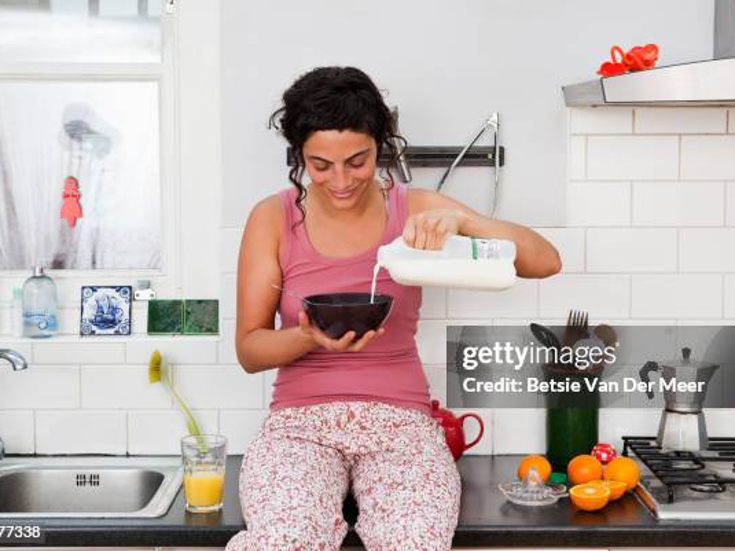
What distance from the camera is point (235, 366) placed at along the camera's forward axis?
7.63 feet

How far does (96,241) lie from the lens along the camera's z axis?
2.39 metres

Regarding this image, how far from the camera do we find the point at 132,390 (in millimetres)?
2334

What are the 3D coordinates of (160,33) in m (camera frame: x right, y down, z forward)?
(-0.50, -0.58, 2.34)

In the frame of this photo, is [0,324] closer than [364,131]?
No

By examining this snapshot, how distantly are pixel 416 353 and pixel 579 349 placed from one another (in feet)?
1.47

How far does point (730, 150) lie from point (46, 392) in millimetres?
1730

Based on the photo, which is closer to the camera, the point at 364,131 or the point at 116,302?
the point at 364,131

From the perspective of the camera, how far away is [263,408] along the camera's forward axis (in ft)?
7.67

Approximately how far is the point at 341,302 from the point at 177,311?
0.70 m

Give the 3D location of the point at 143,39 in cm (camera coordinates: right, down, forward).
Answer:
(-54, -57, 234)

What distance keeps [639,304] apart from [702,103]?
1.61 feet

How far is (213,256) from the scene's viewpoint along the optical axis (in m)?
2.37

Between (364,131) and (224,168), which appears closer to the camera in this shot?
(364,131)

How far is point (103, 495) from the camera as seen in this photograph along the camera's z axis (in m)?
2.22

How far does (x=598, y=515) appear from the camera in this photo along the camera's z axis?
1.85 metres

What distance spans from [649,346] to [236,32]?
1.24 m

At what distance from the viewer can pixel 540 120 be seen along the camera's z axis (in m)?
2.30

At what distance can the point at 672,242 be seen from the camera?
91.5 inches

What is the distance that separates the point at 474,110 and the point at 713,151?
1.90 ft

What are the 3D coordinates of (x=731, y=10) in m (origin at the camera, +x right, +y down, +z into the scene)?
(0.81, -0.59, 2.17)
